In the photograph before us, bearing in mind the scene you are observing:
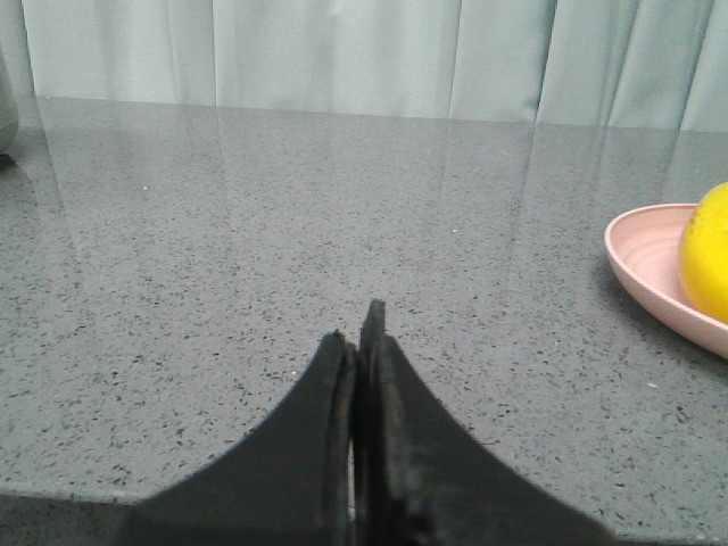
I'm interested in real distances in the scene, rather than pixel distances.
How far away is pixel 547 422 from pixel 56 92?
79.4 cm

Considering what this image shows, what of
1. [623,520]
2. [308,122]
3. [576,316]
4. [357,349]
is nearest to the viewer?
[357,349]

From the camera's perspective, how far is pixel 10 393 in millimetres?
229

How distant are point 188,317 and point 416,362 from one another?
0.118 metres

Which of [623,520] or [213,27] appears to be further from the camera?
[213,27]

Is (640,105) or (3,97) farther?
(640,105)

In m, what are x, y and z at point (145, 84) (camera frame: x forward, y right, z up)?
(0.764, -0.299, 0.222)

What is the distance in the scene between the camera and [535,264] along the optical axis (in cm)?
35.7

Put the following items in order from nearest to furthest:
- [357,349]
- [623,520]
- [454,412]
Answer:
[357,349]
[623,520]
[454,412]

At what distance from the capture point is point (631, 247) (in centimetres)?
34.4

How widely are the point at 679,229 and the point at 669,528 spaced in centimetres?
24.3

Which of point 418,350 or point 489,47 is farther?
point 489,47

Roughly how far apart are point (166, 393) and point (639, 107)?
725 millimetres

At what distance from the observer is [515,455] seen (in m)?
0.208

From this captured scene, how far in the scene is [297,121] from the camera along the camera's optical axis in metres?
0.712

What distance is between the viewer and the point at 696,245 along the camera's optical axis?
29.7 cm

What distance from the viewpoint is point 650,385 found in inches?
9.82

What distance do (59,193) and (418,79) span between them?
0.469 metres

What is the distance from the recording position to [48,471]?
7.64 inches

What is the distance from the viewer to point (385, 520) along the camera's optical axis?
0.068 metres

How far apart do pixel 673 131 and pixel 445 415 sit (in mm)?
783

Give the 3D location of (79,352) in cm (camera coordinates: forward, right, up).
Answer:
(25.5, -13.0, -4.7)

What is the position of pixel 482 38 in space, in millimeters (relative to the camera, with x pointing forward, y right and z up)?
(711, 149, 266)
